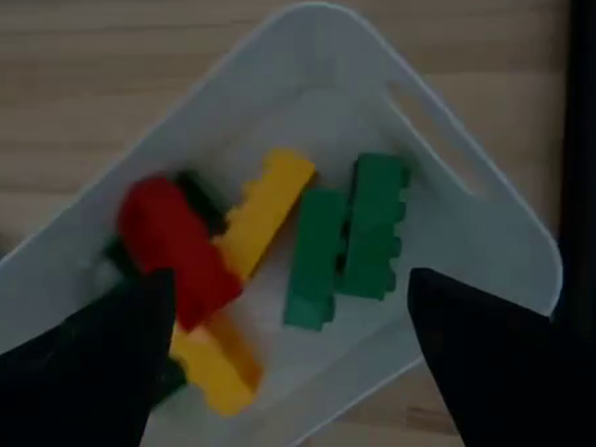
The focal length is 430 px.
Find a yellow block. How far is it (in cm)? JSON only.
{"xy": [270, 193], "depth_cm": 20.0}
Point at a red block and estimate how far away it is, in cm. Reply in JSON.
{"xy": [161, 228], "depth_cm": 19.0}
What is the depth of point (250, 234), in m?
0.198
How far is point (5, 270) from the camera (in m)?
0.169
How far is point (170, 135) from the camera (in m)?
0.169
